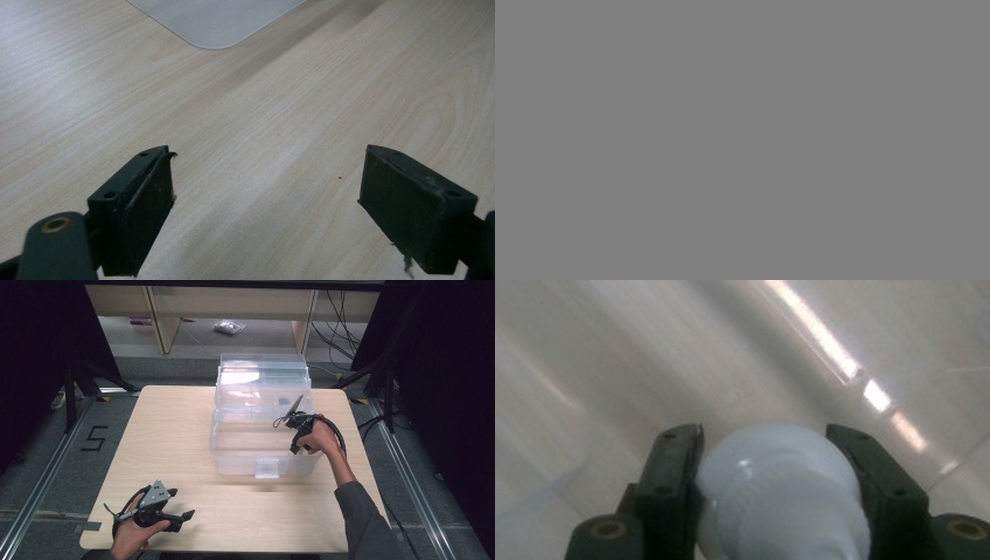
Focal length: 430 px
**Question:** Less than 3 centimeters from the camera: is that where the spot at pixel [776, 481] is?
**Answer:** no

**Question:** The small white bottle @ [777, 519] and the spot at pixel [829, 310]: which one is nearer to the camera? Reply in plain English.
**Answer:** The small white bottle @ [777, 519], I think.

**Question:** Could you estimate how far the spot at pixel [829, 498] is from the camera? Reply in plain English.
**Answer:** I'd estimate 7.0 centimeters.

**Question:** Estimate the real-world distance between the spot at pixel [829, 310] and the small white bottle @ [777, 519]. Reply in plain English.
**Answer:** Roughly 9.8 centimeters.

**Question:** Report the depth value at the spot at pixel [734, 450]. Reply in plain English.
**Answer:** The camera is 8.6 centimeters from the spot at pixel [734, 450].

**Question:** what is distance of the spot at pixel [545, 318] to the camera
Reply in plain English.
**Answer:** Around 14.5 centimeters.

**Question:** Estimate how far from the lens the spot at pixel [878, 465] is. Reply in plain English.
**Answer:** Approximately 8.8 centimeters.

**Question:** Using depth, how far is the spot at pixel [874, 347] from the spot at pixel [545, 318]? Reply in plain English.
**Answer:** Close to 11.3 centimeters.

